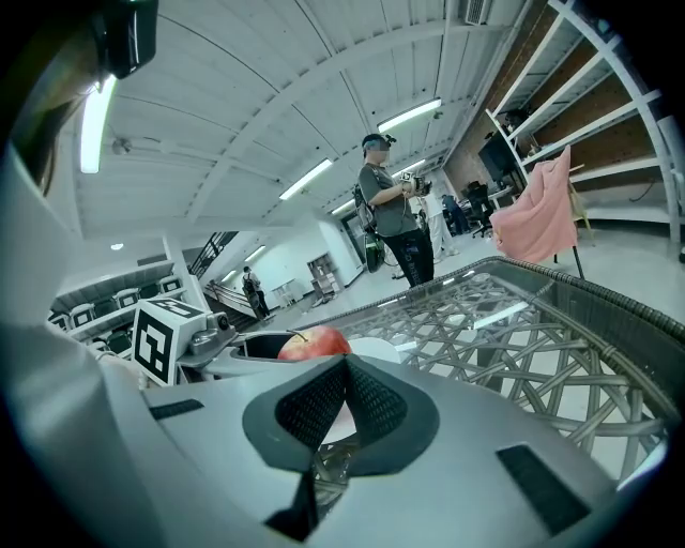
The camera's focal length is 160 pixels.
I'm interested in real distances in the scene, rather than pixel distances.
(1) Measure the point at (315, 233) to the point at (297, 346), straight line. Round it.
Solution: Roughly 15 feet in a straight line.
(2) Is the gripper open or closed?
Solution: The gripper looks closed, with its two dark fingertips meeting at the far end.
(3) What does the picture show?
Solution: A wide-angle view from a gripper over a glass-topped woven table with a red and yellow fruit, in a large white room with people standing around and a pink cloth draped at the right.
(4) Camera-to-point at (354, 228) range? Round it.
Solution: I'd estimate 18 feet.
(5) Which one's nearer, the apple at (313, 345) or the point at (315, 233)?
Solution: Looks like the apple at (313, 345).
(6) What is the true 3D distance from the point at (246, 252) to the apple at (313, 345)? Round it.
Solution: Around 19 feet, point to point.
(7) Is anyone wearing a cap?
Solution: Yes, the person standing beyond the table has a cap on.
